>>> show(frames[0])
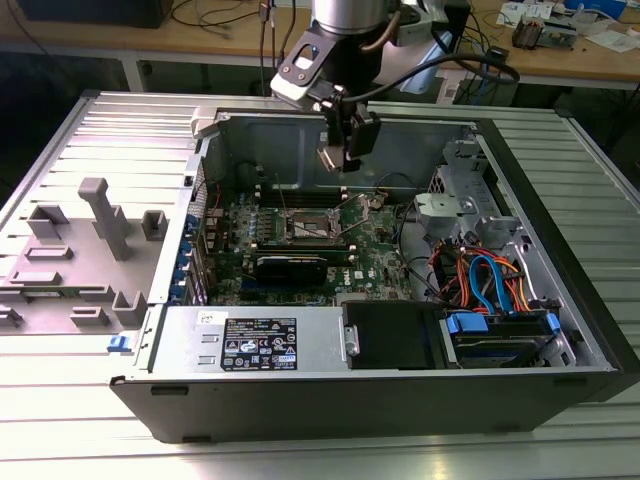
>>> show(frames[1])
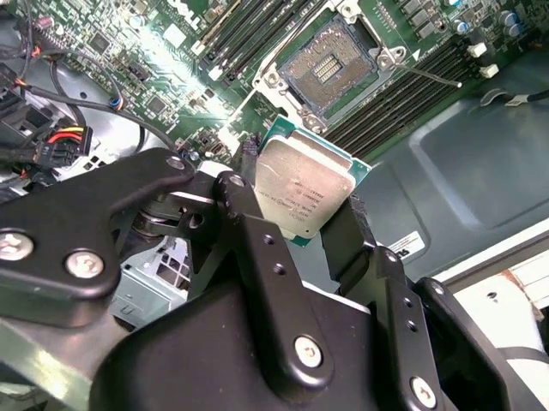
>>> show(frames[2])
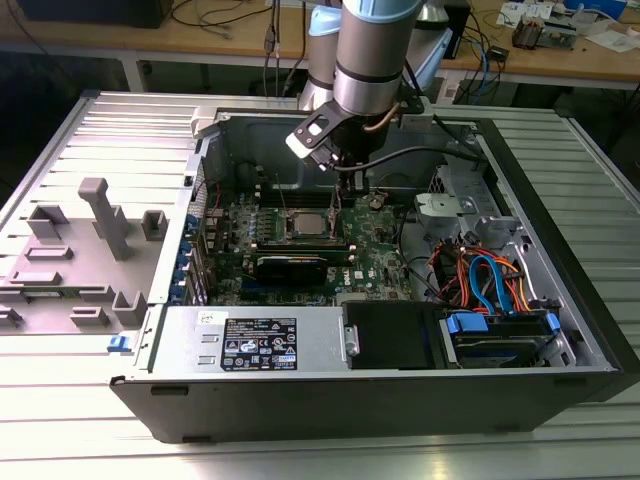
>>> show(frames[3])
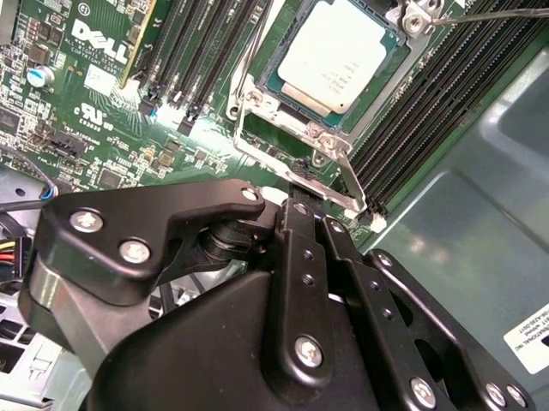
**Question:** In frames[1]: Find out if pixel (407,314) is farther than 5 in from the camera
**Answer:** No.

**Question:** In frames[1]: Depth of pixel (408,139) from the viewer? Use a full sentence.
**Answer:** The estimated depth of pixel (408,139) from the camera is 11.4 in.

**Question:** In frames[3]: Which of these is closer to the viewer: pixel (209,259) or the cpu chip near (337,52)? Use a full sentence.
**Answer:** Comparing pixel (209,259) with the cpu chip near (337,52), the nearer to the camera is pixel (209,259).

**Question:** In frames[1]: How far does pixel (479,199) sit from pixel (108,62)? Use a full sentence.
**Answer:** The straight-line distance between pixel (108,62) and pixel (479,199) is 11.1 in.

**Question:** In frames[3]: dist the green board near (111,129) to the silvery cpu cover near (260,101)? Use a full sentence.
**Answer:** The actual distance between the green board near (111,129) and the silvery cpu cover near (260,101) is close to 3.3 in.

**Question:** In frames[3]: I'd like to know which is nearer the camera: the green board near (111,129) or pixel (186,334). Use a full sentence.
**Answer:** Looking at the green board near (111,129) and pixel (186,334), the camera sits closer to pixel (186,334).

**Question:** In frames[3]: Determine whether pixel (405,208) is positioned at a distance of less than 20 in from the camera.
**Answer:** Yes.

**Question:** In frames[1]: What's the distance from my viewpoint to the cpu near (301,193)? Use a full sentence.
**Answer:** Along the camera's viewing axis, the cpu near (301,193) is 5.9 in out.

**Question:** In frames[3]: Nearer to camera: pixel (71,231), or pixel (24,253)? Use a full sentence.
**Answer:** Weighing pixel (71,231) against pixel (24,253) for camera distance, the nearer is pixel (71,231).

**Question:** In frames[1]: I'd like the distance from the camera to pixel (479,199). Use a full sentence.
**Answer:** The depth of pixel (479,199) is 8.1 in.

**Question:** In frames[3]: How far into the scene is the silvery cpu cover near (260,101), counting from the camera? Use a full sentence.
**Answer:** The camera is separated from the silvery cpu cover near (260,101) by 6.8 in.

